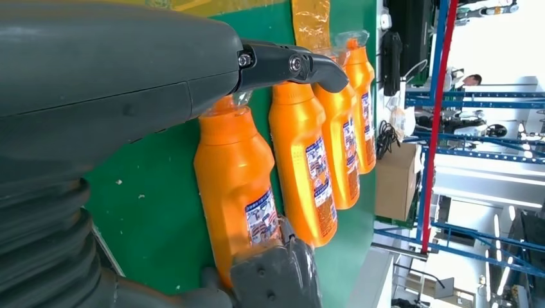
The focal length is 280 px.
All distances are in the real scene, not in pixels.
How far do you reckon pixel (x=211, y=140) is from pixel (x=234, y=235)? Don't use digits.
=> Ten centimetres
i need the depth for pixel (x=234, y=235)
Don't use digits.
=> Twenty-eight centimetres
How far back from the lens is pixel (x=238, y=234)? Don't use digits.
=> Twenty-eight centimetres
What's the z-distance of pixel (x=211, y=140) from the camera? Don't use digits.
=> Twenty-six centimetres
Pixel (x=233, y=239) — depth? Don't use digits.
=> Twenty-eight centimetres
